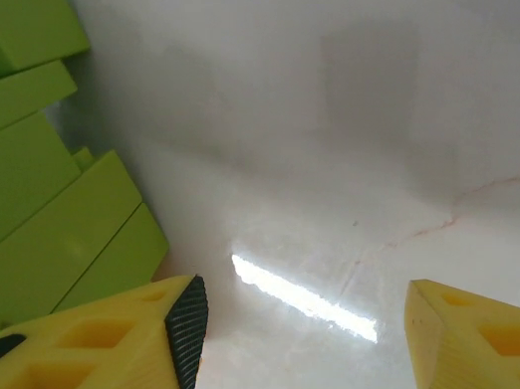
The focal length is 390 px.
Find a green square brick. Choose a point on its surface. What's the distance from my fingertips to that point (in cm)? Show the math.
Where the fingertips would meet: at (304, 295), depth ≈ 9.4 cm
Green square brick: at (29, 272), depth ≈ 8.3 cm
Forward = object depth - fingertip depth = 8.3 - 9.4 = -1.1 cm
Right of the fingertips ≈ -5.9 cm
Down from the fingertips ≈ -0.9 cm
Distance = √(forward² + right² + down²) = √((-1.1)² + (-5.9)² + (-0.9)²) = 6.1 cm
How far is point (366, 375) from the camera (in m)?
0.13
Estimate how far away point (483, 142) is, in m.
0.11
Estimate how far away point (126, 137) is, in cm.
12.6
